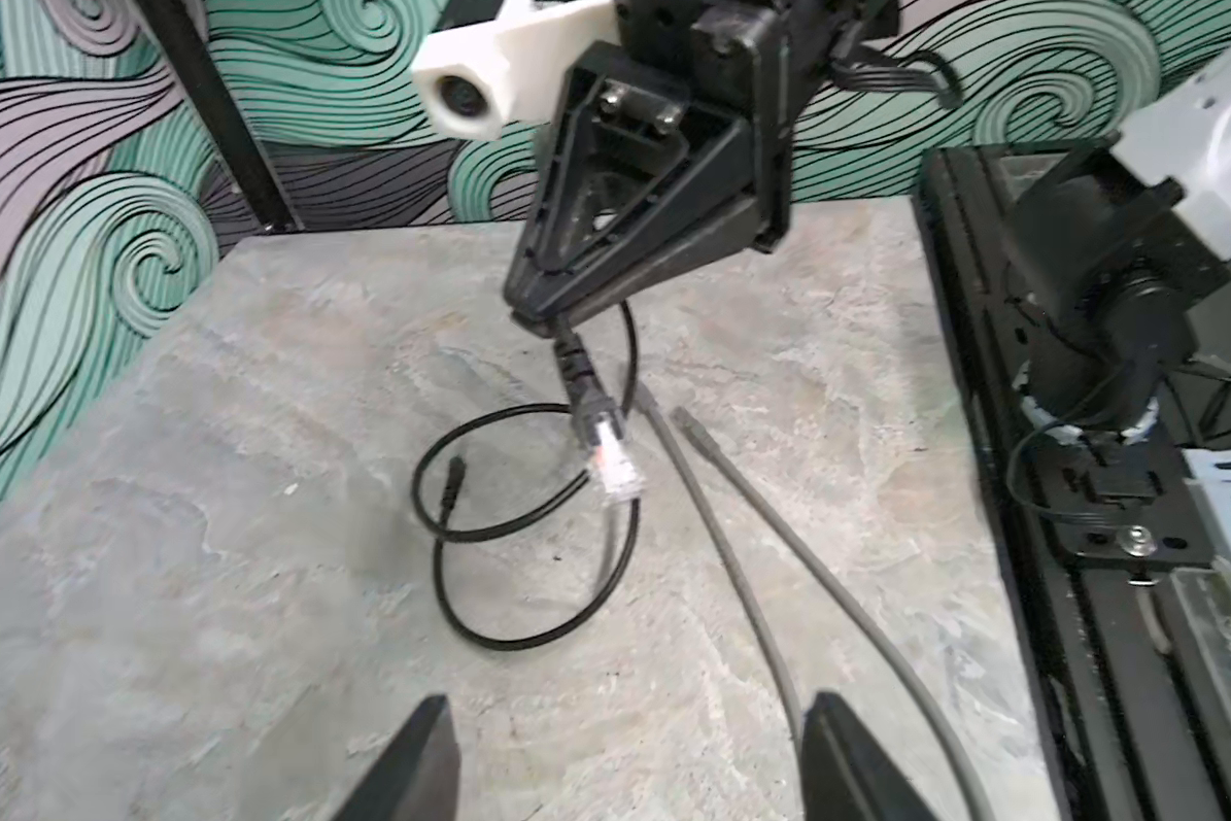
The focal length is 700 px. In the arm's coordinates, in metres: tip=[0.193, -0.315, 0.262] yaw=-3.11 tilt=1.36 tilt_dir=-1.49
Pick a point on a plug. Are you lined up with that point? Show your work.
Plug: at (612, 464)
Spot straight below the gripper: below the image
Offset right in the image: about -0.009 m
Offset up in the image: about 0.071 m
Image right, in the arm's axes = (cos(yaw), sin(yaw)) = (cos(-3.11), sin(-3.11)) = (-1.000, -0.032)
Image up, in the arm's axes = (-sin(yaw), cos(yaw)) = (0.032, -1.000)
Move = offset right * image right + offset up * image up = -0.009 * (-1.000, -0.032) + 0.071 * (0.032, -1.000) = (0.011, -0.071) m
Target = tip + move = (0.193, -0.315) + (0.011, -0.071) = (0.204, -0.386) m
Length of the move = sqrt(0.011^2 + (-0.071)^2) = 0.072 m
Lined up (within 0.02 m)? 0.072 >= 0.02, so no
